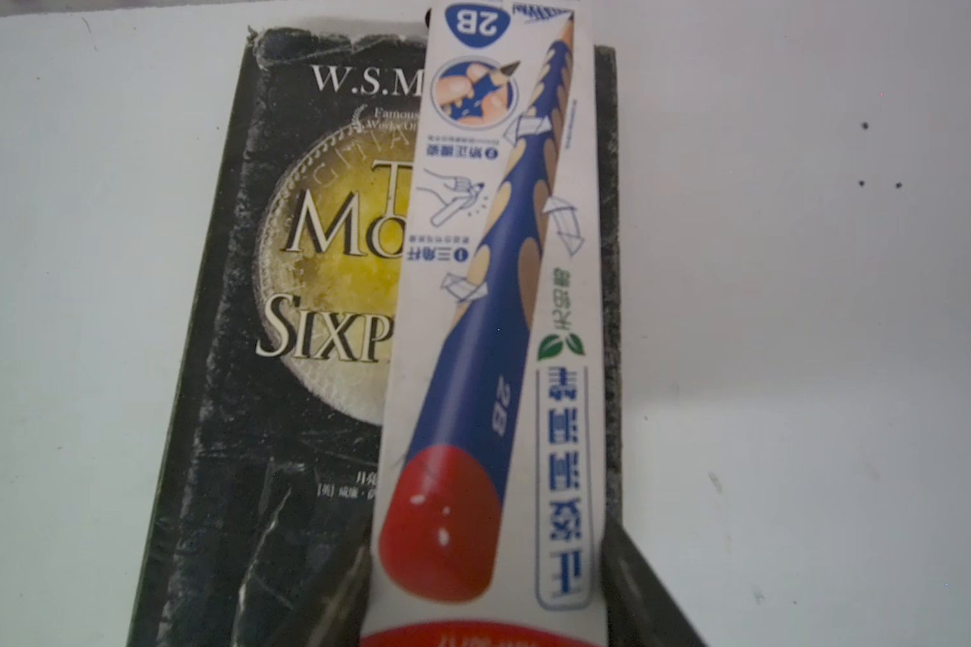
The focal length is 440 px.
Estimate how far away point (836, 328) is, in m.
0.171
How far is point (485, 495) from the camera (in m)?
0.083
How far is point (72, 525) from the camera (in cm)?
15.8
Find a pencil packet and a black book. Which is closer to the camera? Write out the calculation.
Pencil packet: at (488, 603), depth ≈ 7.8 cm
Black book: at (277, 414), depth ≈ 14.8 cm
Compare the depths: 7.8 < 14.8
Answer: pencil packet
